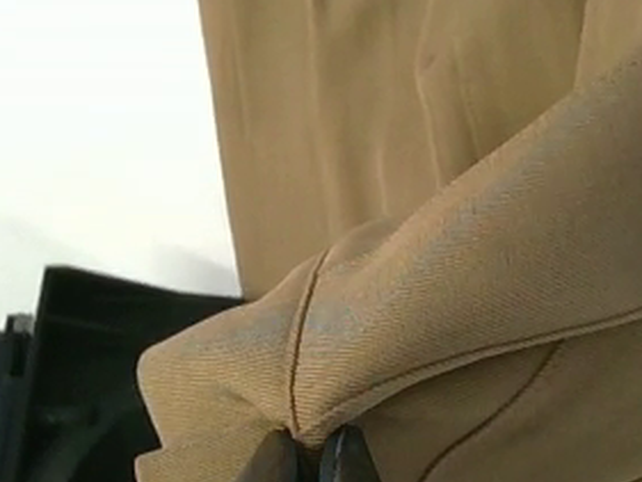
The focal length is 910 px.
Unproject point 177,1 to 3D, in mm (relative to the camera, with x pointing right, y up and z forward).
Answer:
(-74, 122, 481)

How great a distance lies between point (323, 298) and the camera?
0.471 feet

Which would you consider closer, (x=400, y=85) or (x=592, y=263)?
(x=592, y=263)

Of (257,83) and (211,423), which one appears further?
(257,83)

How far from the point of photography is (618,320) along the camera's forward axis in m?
0.15

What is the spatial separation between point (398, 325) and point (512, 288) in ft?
0.07

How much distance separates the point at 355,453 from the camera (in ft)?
0.41

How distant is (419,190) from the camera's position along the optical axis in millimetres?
317

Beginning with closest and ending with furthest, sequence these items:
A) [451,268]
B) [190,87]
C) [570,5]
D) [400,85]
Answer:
[451,268] → [570,5] → [400,85] → [190,87]

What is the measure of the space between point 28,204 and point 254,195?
0.25 metres

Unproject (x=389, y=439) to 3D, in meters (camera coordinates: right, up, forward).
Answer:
(0.011, -0.032, 0.141)

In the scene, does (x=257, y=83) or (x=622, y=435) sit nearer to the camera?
(x=622, y=435)

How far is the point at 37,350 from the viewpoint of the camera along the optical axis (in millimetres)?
331

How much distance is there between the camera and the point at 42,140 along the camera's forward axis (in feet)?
1.90

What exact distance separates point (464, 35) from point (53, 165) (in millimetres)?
357

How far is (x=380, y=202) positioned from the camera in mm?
335

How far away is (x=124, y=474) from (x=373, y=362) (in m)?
0.27

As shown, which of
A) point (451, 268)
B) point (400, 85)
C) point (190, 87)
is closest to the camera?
point (451, 268)

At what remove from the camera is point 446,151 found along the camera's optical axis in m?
0.29

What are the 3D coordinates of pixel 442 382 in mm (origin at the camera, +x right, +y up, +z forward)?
(19, -23, 143)

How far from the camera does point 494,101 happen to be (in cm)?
27.6

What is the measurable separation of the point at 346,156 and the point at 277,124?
0.05 meters

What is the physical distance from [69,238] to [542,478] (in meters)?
0.45
